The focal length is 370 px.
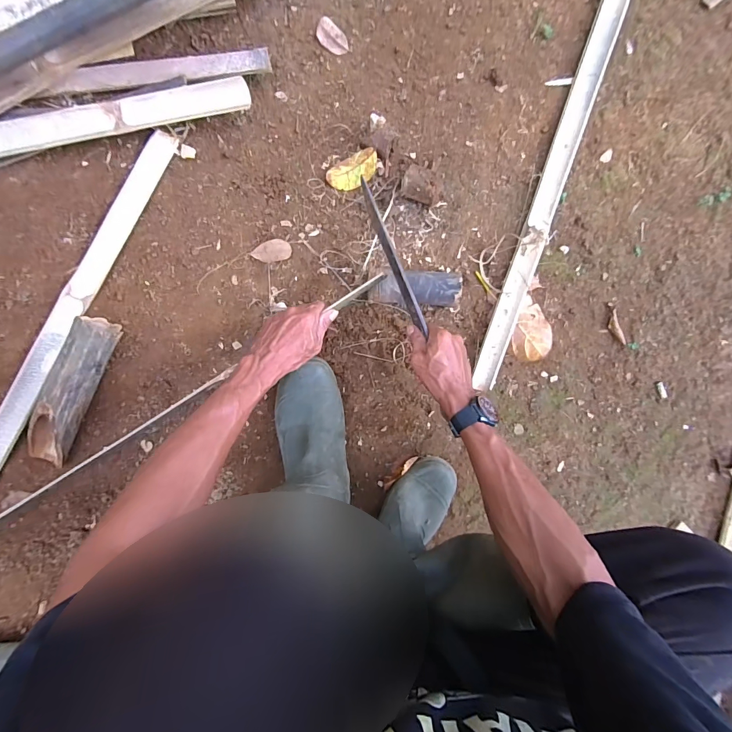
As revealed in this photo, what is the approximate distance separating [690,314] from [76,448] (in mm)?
991

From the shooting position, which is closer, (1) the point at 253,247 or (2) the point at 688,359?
(1) the point at 253,247

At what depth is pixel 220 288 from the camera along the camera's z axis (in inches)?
21.77

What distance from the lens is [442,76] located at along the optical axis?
567 millimetres

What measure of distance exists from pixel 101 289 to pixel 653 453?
3.077 feet

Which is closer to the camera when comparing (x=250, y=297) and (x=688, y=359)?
(x=250, y=297)

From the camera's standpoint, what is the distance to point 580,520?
66.0 centimetres

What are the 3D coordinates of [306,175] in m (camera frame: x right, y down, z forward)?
(-0.091, -0.290, 0.566)

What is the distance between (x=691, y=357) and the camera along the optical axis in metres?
0.63

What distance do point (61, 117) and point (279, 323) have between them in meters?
0.38

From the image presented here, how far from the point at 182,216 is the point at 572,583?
2.118 feet

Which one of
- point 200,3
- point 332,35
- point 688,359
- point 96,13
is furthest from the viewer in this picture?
point 688,359

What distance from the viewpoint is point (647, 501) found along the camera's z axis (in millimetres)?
669

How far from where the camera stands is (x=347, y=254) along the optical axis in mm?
574

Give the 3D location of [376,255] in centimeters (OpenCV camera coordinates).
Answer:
(1.6, -17.2, 58.0)

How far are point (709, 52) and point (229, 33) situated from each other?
2.450ft

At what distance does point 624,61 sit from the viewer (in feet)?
1.91

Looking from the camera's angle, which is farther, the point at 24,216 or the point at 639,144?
the point at 639,144

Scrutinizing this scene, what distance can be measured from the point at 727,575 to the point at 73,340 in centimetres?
75.6

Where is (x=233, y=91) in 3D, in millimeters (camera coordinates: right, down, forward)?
(-180, -374, 505)

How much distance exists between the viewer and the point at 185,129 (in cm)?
53.0

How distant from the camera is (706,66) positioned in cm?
59.2

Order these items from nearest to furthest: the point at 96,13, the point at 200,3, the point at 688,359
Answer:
the point at 96,13, the point at 200,3, the point at 688,359
